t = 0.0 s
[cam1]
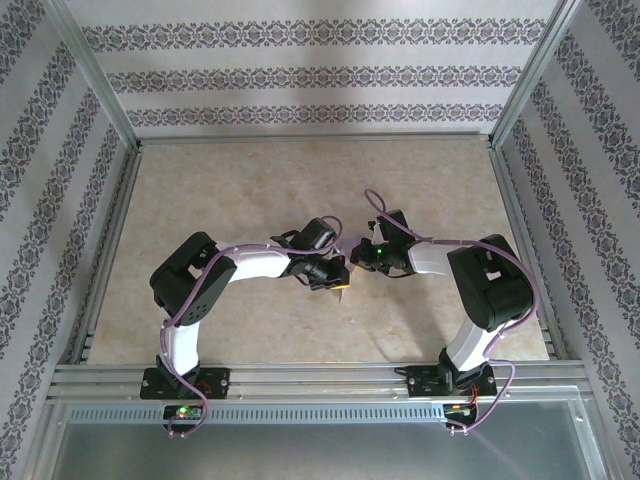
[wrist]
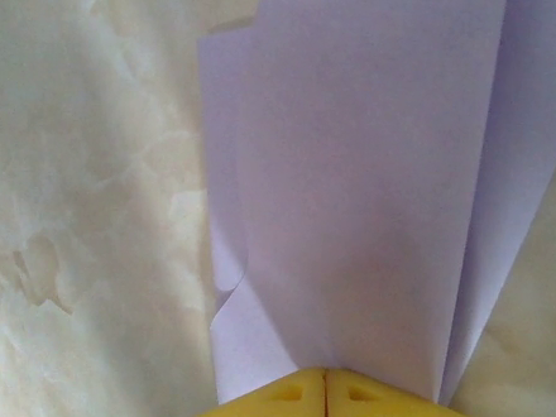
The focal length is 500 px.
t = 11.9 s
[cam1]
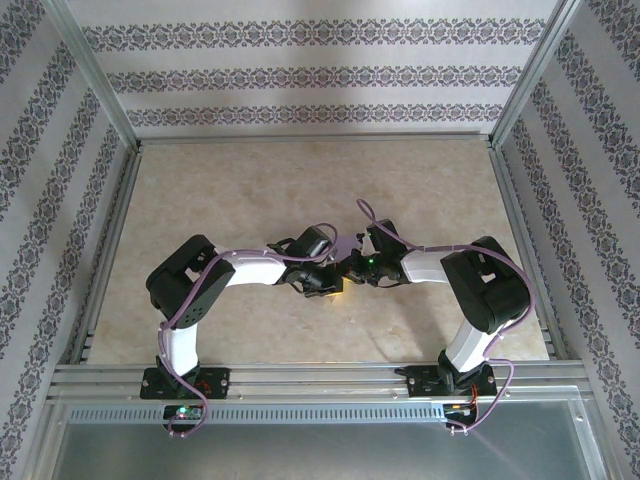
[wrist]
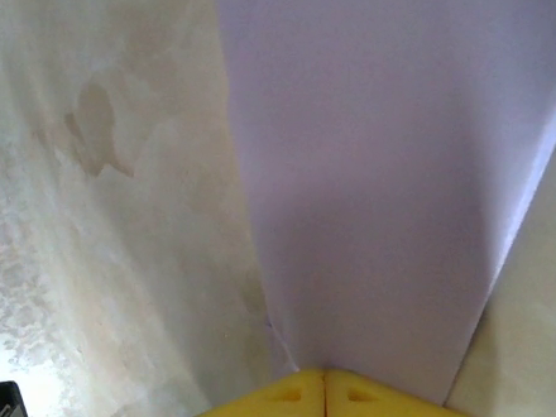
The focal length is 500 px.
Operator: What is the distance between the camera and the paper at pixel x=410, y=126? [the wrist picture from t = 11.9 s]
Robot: approx. 2.5 inches
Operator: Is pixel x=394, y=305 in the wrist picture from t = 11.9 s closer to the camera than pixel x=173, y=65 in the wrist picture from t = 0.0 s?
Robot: yes
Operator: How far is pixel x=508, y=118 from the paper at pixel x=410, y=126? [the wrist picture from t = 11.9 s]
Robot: approx. 0.5 inches
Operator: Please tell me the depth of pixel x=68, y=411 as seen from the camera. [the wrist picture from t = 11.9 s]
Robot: approx. 11.8 inches
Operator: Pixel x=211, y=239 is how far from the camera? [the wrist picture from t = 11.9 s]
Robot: approx. 4.5 inches
